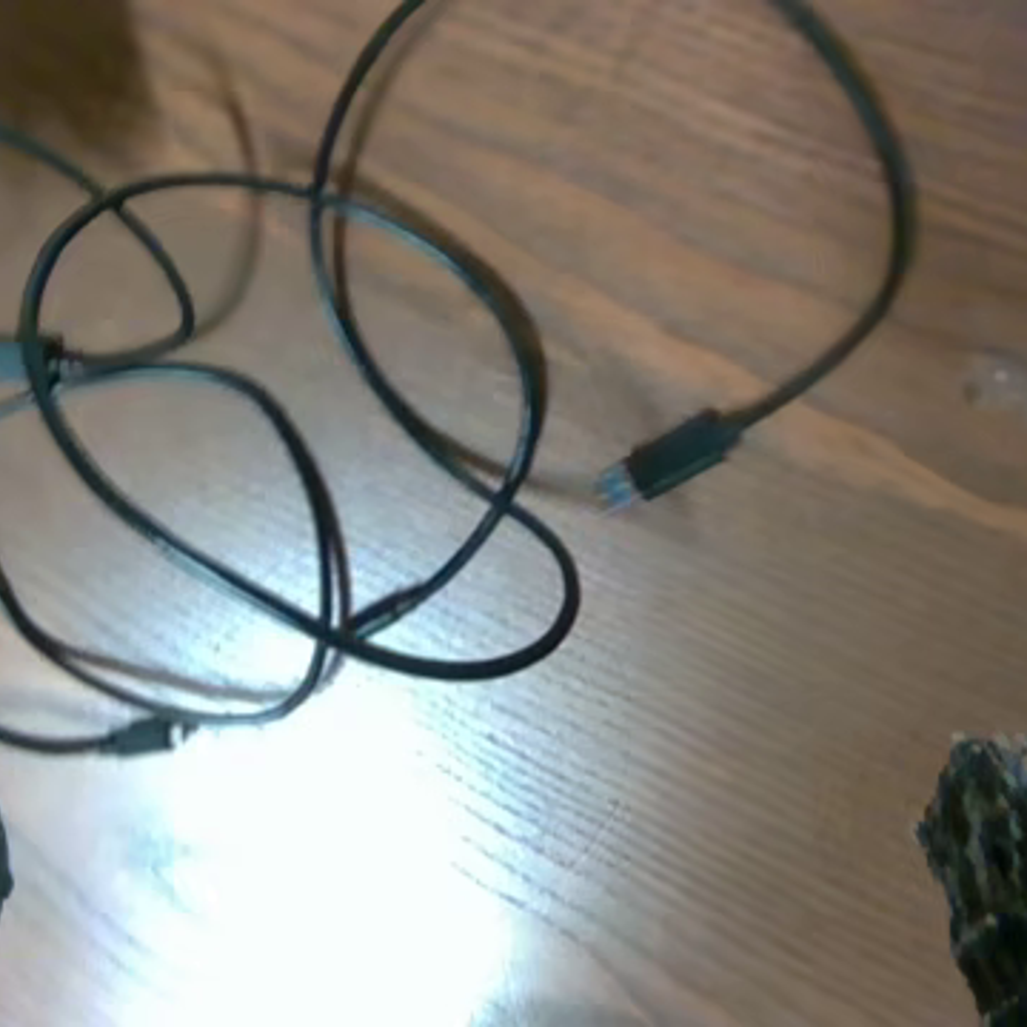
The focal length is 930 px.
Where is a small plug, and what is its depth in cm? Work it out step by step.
Position in the image: (691, 446)
Edges: (599, 499), (731, 425)
Span in the image = √((731 - 599)² + (499 - 425)²) = 151 px
Real span ≈ 4.5 cm
Depth = focal length × real span / span in the image = 930 × 4.5 / 151 = 27.7 cm
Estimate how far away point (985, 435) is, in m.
0.26
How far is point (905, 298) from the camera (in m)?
0.26
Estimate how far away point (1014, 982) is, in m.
0.08
